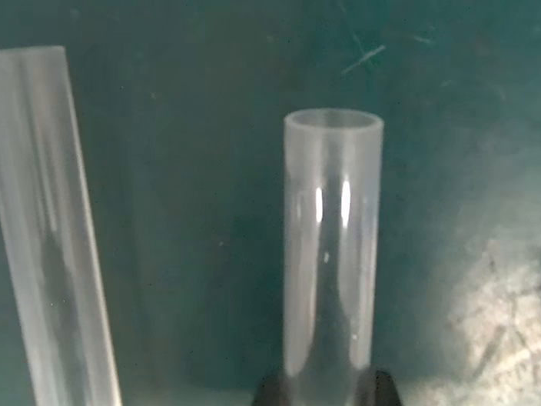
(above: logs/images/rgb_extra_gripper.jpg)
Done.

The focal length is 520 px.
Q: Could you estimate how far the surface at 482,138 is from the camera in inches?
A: approximately 4 in
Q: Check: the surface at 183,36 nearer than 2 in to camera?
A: no
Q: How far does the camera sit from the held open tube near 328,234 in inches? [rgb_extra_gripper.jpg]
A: approximately 4 in
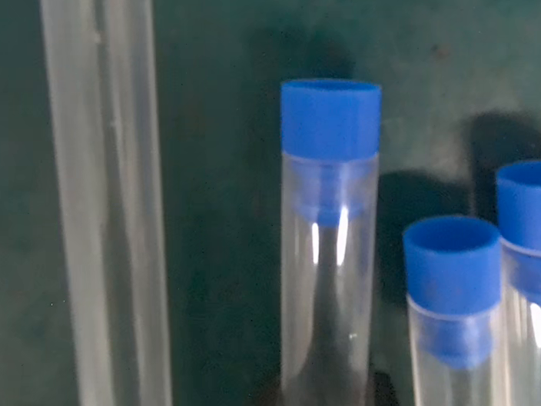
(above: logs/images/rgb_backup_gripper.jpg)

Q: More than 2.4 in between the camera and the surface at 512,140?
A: yes
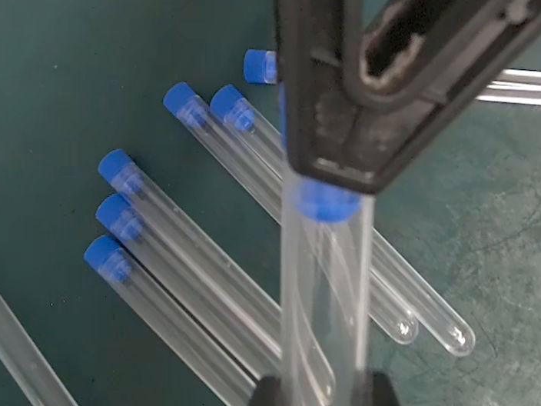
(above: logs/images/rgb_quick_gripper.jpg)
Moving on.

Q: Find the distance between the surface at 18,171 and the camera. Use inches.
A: approximately 11 in
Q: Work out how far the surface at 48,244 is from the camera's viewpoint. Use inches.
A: approximately 11 in
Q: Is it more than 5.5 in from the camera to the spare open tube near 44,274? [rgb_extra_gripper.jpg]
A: no
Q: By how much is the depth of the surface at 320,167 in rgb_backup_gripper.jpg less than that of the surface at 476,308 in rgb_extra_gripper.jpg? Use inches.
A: 1 in
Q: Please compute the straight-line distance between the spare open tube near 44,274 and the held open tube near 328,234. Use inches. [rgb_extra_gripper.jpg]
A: approximately 2 in
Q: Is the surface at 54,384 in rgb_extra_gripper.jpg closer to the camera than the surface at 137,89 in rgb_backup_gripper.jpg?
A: no
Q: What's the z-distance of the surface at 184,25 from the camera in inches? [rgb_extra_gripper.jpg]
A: approximately 4 in
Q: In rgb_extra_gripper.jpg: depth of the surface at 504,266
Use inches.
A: approximately 4 in
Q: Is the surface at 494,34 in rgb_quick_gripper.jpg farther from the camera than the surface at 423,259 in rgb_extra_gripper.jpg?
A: no
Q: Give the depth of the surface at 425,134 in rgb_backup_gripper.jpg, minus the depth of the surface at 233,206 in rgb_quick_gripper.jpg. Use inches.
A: -7 in
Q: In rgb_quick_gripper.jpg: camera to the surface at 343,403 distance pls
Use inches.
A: approximately 3 in
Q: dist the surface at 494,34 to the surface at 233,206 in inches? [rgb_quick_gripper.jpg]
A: approximately 8 in
